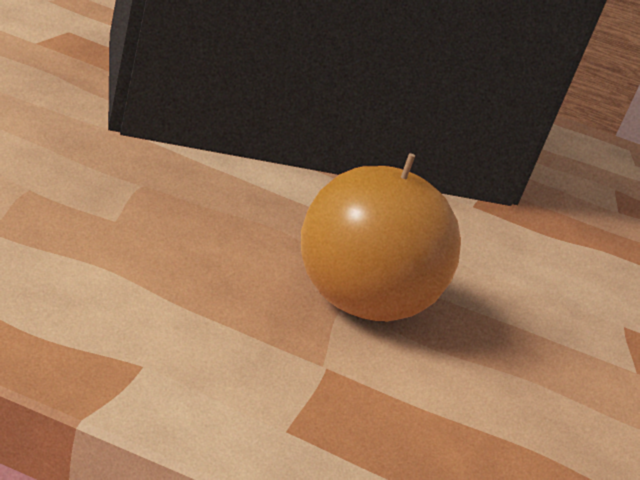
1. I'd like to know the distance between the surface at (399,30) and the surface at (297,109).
2.7 inches.
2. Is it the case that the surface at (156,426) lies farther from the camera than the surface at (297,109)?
Nope.
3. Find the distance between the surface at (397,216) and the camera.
12.8 inches.
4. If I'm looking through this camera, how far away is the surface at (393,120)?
19.0 inches.
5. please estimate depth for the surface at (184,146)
18.3 inches.
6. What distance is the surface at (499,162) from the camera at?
20.1 inches.
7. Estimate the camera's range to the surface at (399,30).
17.9 inches.
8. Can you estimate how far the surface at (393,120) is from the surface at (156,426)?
10.4 inches.
